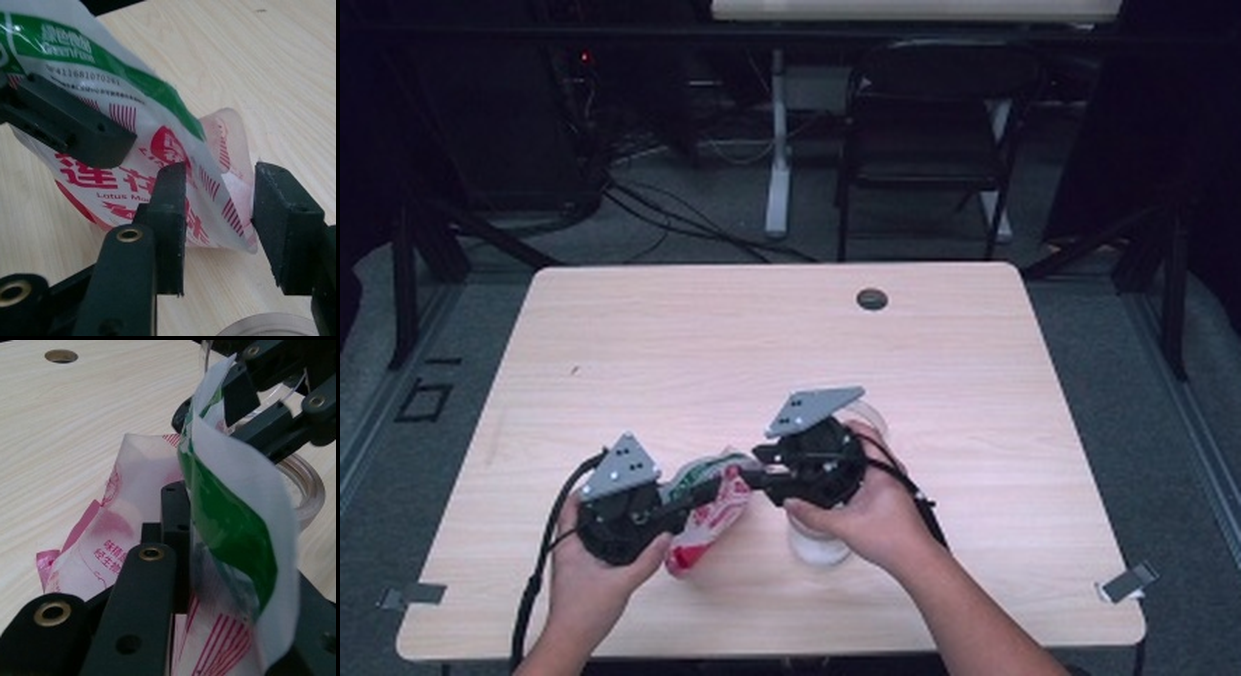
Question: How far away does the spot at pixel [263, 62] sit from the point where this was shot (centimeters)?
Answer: 34.1

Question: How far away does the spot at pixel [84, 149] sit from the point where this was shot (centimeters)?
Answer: 11.9

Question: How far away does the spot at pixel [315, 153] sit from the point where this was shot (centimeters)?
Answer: 26.7

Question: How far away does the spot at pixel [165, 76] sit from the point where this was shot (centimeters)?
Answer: 34.5

